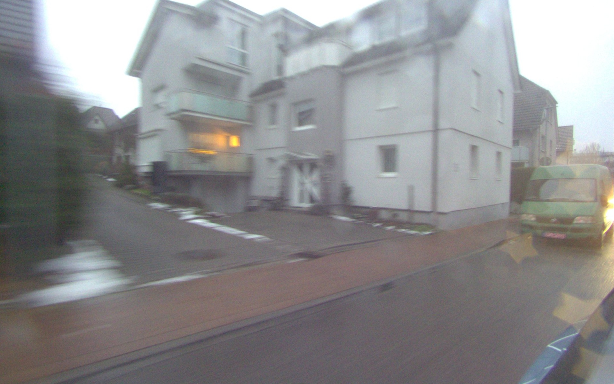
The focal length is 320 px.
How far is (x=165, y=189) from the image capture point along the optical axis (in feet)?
55.7

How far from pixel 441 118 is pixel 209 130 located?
40.2 ft

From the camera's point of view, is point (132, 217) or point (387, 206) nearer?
point (132, 217)

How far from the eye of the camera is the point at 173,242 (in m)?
7.06

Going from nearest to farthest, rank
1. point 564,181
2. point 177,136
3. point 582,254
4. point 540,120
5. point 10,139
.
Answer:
point 10,139, point 582,254, point 564,181, point 177,136, point 540,120

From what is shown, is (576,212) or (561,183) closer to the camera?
(576,212)

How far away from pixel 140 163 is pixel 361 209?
49.5 ft

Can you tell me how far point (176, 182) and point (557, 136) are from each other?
3375cm

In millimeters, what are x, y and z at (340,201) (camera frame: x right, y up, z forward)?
(1602, -553, 13702)

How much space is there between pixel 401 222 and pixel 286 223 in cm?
388

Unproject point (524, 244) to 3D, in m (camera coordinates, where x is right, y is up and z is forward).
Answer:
(6.48, -1.59, 9.26)

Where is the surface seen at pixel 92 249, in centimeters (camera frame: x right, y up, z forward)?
(-400, -111, 603)

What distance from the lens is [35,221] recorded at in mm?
3707

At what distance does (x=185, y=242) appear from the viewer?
7068 mm

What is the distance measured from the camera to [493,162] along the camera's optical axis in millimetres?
13831

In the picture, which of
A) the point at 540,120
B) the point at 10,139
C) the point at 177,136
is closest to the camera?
the point at 10,139

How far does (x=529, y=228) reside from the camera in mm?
9579

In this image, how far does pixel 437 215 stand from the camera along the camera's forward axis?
36.1ft

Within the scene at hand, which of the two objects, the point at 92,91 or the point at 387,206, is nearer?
the point at 92,91

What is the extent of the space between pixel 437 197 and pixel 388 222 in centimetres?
200

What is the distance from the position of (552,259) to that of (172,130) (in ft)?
57.2

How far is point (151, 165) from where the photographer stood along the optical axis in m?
17.4

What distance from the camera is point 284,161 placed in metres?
16.9
